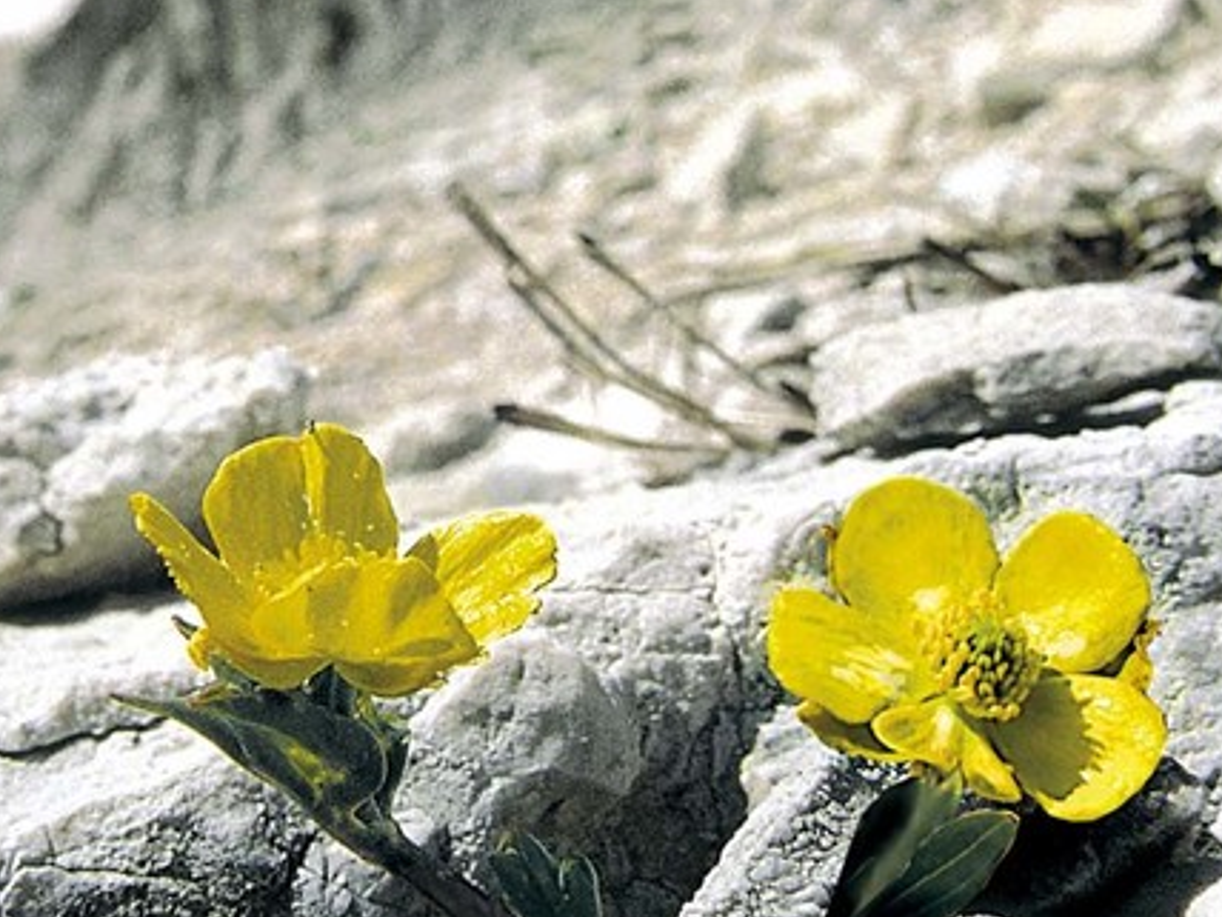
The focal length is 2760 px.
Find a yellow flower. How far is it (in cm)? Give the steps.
Pixel: (341, 569)
Opposite edges: (144, 535), (535, 604)
Size in the image = √((535 - 144)² + (604 - 535)²) = 397 px
Real size ≈ 2.6 cm
Distance = focal length × real size / size in the image = 2760 × 2.6 / 397 = 18.1 cm
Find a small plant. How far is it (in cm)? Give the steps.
Pixel: (855, 684)
Opposite edges: (127, 701), (1163, 744)
Size in the image = √((1163 - 127)² + (744 - 701)²) = 1037 px
Real size ≈ 6.7 cm
Distance = focal length × real size / size in the image = 2760 × 6.7 / 1037 = 17.8 cm
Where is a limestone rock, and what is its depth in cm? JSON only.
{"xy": [41, 487], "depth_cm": 26.8}
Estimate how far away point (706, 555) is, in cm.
22.4
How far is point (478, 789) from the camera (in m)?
0.21
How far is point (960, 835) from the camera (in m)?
0.17
